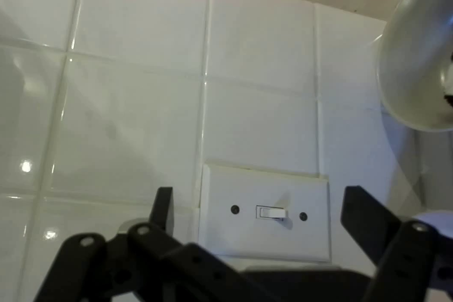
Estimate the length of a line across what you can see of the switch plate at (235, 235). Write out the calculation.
Physical size ~ 6.9 cm
Opposite edges: (262, 258), (269, 172)
Apparent size = sqrt((269 - 262)**2 + (258 - 172)**2) = 86 px
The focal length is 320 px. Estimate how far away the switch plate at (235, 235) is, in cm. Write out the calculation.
Depth = focal length * physical size / apparent size = 320 * 6.9 / 86 = 25.7 cm
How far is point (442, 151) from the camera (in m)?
0.30
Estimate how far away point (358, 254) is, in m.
0.27
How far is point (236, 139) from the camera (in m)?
0.27
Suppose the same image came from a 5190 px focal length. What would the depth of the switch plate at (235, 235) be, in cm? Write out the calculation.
Depth = focal length * physical size / apparent size = 5190 * 6.9 / 86 = 416.4 cm
